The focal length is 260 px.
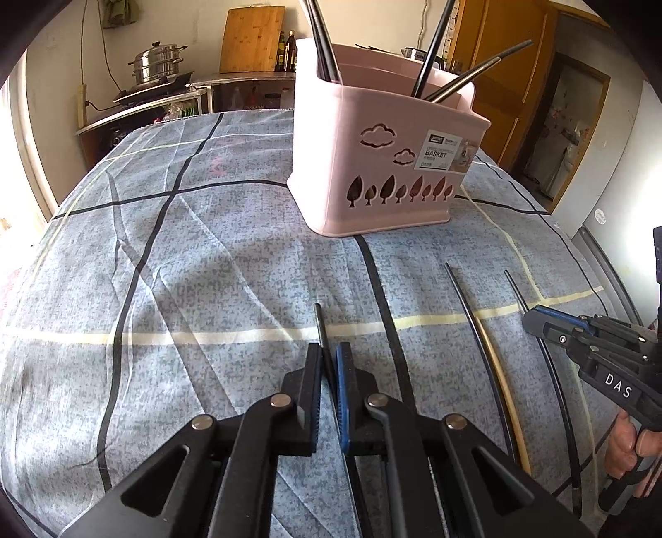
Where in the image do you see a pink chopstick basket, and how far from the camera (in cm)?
[372,165], 15.4 cm

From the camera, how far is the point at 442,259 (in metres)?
0.187

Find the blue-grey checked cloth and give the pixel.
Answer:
(207, 269)

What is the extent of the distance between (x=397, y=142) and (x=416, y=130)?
16 mm

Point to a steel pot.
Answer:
(159, 62)

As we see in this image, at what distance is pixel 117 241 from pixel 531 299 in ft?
1.177

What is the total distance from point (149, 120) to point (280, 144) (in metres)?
1.155

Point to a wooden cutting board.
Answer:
[251, 39]

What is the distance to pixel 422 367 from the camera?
129 millimetres

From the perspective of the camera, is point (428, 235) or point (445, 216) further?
point (445, 216)

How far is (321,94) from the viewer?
11.9cm

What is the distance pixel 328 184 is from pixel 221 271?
0.293ft

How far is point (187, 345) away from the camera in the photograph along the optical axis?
0.118 metres

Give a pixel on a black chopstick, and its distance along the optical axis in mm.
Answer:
(319, 323), 138 mm

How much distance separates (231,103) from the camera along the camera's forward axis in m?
1.029

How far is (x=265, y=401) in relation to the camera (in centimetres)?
7.7

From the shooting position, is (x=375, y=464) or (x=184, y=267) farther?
(x=184, y=267)

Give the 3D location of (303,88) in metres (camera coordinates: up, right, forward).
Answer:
(0.140, -0.017, 0.142)

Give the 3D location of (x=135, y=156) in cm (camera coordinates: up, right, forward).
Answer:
(19.0, -28.3, 26.0)

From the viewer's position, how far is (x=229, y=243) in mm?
165

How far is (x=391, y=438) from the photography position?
0.201ft
